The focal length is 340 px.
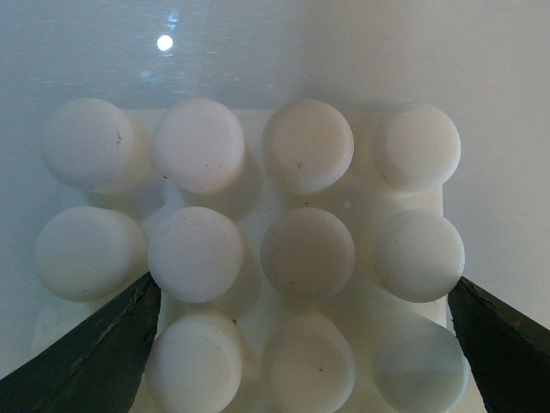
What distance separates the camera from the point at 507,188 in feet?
0.40

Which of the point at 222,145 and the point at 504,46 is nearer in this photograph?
the point at 222,145

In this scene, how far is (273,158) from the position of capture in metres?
0.09

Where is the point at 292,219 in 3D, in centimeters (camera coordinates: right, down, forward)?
(0.5, 0.2, 9.1)

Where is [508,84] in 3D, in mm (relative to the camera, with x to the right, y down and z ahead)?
(86, -47, 126)

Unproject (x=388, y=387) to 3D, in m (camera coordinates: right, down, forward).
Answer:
(0.030, 0.047, 0.091)

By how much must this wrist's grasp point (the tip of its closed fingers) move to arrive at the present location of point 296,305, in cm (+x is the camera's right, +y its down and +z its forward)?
(-0.1, 0.7, 0.6)

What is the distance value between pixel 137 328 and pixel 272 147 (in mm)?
58

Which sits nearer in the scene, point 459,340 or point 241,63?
point 459,340

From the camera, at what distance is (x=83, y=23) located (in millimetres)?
124

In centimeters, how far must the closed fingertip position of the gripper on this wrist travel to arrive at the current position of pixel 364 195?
3.6

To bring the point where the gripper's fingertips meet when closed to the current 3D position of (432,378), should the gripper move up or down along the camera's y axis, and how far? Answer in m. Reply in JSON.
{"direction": "down", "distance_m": 0.021}

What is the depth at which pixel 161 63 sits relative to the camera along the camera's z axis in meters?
0.12

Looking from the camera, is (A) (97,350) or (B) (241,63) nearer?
(A) (97,350)

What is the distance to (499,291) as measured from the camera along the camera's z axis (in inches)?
4.67

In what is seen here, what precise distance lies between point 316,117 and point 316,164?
13 millimetres

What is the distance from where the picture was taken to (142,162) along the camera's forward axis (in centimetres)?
10.3

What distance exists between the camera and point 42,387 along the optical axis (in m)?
0.06

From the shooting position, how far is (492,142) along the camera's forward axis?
12.4 centimetres

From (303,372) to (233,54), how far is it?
4.25 inches

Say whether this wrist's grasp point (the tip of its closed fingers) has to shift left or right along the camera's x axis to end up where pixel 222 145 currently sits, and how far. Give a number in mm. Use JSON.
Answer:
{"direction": "left", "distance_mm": 22}

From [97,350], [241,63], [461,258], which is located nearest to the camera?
[97,350]

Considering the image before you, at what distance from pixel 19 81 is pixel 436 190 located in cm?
15.0

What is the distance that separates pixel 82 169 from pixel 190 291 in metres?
0.04

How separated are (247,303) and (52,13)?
125mm

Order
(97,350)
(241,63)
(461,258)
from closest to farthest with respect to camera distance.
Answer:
(97,350), (461,258), (241,63)

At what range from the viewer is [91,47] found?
0.12 metres
